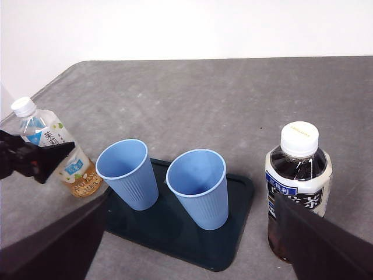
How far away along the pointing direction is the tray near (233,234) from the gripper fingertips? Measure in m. 0.205
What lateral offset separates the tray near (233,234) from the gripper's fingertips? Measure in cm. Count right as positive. 6.2
